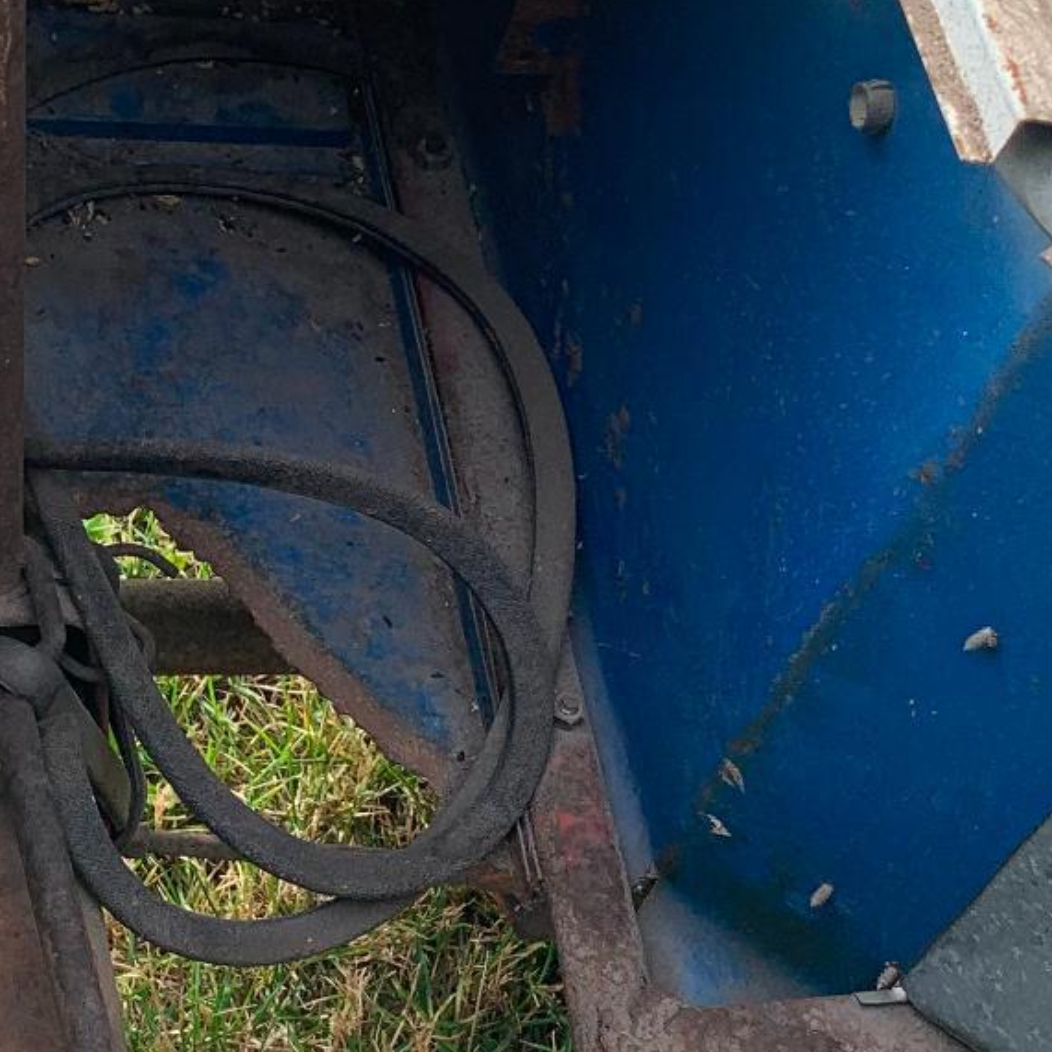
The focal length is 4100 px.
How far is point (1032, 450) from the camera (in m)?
1.04
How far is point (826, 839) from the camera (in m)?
1.17
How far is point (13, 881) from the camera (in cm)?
118.8
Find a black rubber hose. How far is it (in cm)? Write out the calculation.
Position in the image: (279, 476)
Edges: (45, 98), (398, 905)
Span in the image = √((398 − 45)² + (905 − 98)²) = 881 px
Actual span ≈ 26.7 cm
Depth = focal length × actual span / span in the image = 4100 × 26.7 / 881 = 124.3 cm
